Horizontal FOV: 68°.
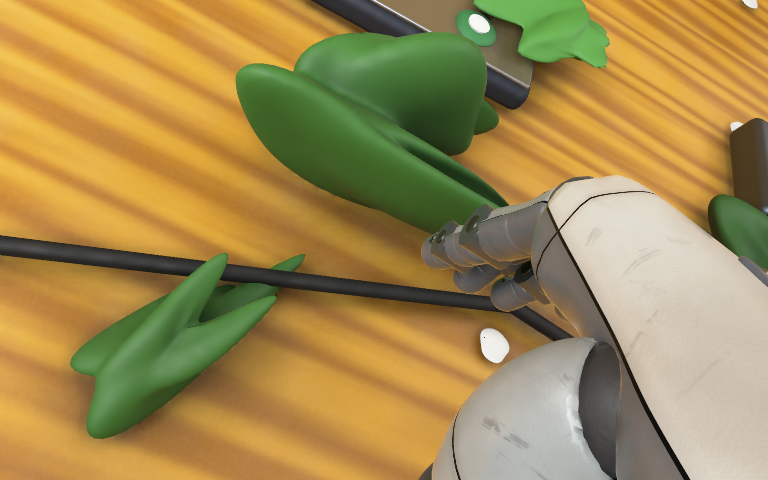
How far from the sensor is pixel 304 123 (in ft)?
0.906

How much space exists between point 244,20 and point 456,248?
279mm

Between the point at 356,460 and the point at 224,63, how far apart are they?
256 mm

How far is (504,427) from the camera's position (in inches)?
3.86

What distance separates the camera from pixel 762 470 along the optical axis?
0.213ft

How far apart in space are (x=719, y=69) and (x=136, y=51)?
0.591 meters

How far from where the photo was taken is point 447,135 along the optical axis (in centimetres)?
35.9

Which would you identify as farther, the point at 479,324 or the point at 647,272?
the point at 479,324

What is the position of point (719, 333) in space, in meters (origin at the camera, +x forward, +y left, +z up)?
(0.079, -0.046, -0.013)

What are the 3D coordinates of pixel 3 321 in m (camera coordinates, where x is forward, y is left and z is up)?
(0.261, 0.174, -0.037)

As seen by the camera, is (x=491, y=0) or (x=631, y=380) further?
(x=491, y=0)

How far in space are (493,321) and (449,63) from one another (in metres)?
0.164

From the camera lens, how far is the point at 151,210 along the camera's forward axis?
12.21 inches

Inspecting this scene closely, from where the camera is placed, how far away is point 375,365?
12.71 inches

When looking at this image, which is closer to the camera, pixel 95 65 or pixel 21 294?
pixel 21 294

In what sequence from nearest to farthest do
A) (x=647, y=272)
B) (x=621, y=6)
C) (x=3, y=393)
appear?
(x=647, y=272) → (x=3, y=393) → (x=621, y=6)

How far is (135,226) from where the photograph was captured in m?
0.303

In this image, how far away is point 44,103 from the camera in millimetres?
312

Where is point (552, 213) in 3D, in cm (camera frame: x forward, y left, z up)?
(13.1, -3.9, 0.6)

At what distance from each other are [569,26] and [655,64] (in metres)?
0.187

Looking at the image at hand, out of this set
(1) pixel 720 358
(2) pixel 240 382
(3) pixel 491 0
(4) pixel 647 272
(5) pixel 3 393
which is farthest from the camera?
(3) pixel 491 0

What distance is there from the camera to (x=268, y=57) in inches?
15.21

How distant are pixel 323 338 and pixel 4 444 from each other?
15.1 cm
